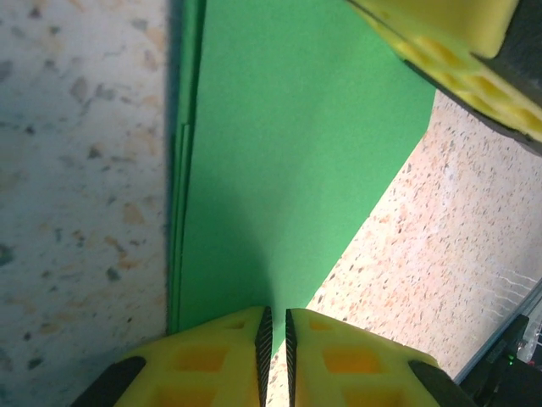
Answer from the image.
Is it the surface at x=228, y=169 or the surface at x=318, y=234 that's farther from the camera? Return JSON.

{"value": "surface at x=318, y=234"}

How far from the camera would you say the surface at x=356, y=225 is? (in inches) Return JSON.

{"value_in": 4.3}

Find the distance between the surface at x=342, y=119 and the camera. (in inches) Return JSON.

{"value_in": 3.5}

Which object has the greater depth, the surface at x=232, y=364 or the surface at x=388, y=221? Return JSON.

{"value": "surface at x=388, y=221"}

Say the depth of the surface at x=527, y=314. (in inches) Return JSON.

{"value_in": 16.9}

